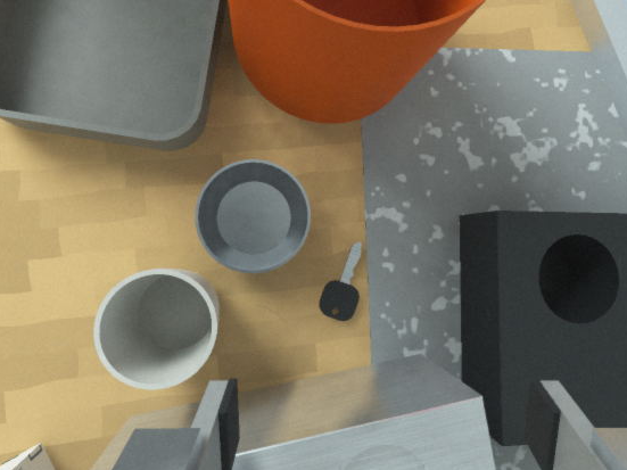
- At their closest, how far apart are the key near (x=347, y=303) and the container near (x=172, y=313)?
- Approximately 2.0 inches.
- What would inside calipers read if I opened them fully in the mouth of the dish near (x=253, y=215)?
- Approximately 2.0 inches.
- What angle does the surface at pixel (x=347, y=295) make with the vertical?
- Approximately 90°.
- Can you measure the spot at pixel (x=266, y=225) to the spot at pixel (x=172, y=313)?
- Approximately 2.4 inches.
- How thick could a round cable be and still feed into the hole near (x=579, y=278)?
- Approximately 1.6 inches.
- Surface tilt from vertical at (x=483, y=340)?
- Approximately 0°.
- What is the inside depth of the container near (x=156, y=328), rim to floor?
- Approximately 1.9 inches.
